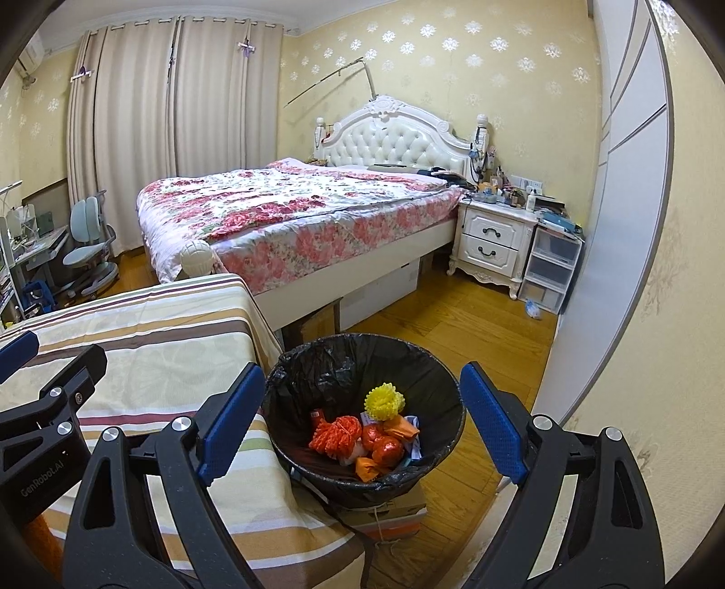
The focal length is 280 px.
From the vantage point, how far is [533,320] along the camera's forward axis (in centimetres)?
145.8

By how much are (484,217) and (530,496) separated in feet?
5.924

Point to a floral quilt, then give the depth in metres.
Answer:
[290, 204], 0.976 metres

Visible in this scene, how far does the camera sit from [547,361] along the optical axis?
1151mm

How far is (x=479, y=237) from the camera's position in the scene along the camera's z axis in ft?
5.511

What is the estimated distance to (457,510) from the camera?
23.92 inches

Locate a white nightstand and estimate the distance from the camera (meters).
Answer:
(492, 240), 1.629 meters

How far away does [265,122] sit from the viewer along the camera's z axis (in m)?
2.722

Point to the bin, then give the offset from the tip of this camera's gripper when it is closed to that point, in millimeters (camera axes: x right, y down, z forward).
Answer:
[317, 372], offset (-73, 89, 295)

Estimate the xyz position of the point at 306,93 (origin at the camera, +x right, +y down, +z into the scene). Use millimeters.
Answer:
(-678, -2379, 2673)

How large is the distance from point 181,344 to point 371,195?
1045 mm

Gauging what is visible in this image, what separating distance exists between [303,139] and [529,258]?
280.2cm

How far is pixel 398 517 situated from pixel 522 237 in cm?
160.9

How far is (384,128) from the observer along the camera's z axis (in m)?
2.199

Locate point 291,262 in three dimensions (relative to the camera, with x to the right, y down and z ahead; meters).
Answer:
(-0.237, -0.100, 0.896)

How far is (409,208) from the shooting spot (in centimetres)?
130.9

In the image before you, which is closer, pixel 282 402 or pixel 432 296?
pixel 282 402

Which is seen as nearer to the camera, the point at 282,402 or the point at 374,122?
the point at 282,402

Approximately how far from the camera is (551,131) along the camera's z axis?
4.647 feet

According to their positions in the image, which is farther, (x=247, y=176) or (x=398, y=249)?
(x=247, y=176)

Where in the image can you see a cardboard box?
[399,508]
